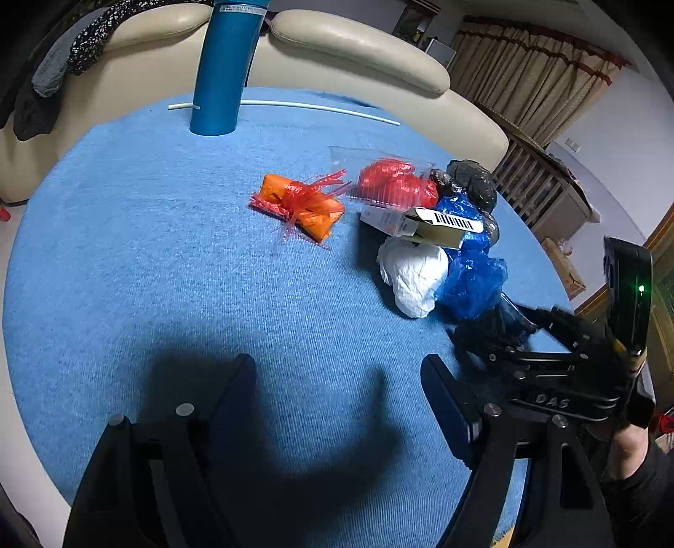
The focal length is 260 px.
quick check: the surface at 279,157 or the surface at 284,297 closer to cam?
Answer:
The surface at 284,297
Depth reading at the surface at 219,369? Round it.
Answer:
5 inches
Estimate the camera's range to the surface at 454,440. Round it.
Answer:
3 inches
